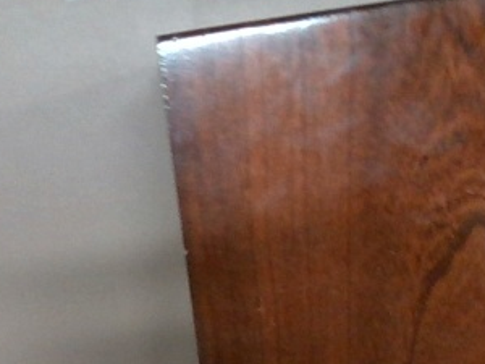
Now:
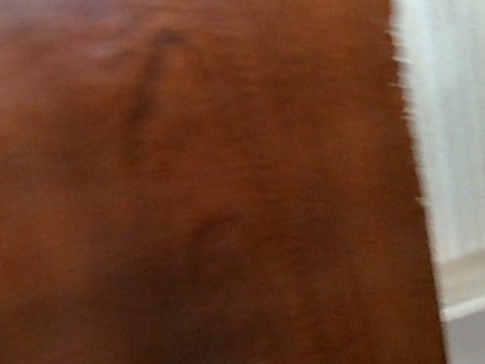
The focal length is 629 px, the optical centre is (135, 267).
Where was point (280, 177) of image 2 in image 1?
out of view
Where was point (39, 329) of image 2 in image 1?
out of view
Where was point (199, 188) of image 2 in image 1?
[468, 344]
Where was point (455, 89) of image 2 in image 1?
out of view
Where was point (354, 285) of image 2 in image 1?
out of view
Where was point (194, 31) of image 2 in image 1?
out of view
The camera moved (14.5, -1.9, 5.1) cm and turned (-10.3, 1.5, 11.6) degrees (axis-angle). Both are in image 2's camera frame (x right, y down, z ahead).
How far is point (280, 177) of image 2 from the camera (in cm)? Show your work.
In image 1: out of view, so can't triangulate
Estimated depth ≈ 30.2 cm
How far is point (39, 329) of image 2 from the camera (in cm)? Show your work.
In image 1: out of view, so can't triangulate
Estimated depth ≈ 33.0 cm
